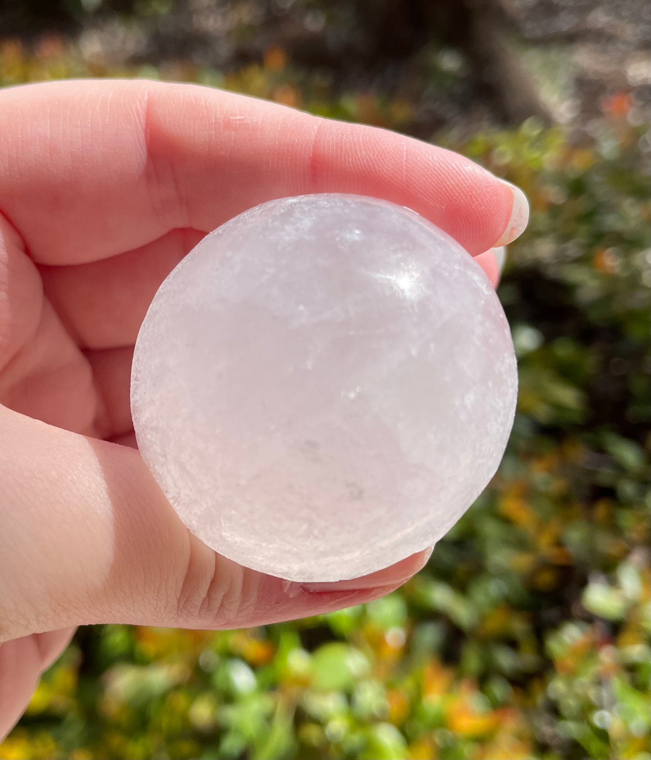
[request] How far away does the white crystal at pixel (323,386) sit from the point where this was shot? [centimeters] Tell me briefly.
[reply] About 11.8 centimetres from the camera.
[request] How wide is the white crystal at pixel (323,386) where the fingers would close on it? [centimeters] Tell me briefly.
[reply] Approximately 5.0 centimetres.
